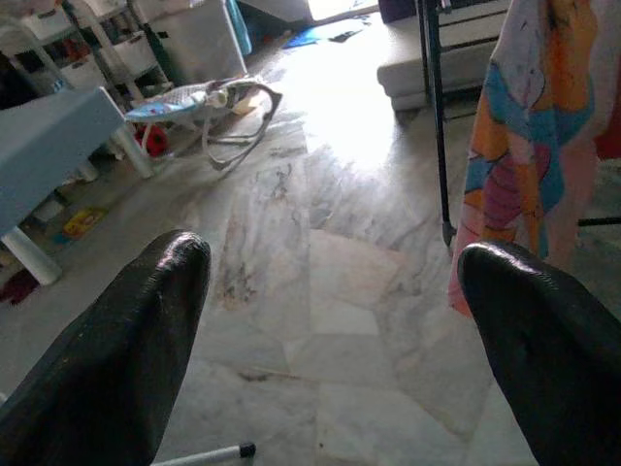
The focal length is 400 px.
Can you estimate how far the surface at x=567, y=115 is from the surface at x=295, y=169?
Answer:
116.5 cm
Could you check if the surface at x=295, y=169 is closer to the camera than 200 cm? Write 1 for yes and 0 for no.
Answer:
1
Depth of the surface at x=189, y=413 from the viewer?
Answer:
87.1 cm
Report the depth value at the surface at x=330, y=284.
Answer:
102.3 cm
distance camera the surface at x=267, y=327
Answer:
97.9 cm
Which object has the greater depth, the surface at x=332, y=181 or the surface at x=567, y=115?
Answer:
the surface at x=332, y=181
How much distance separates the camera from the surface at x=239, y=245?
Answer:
125.0 cm
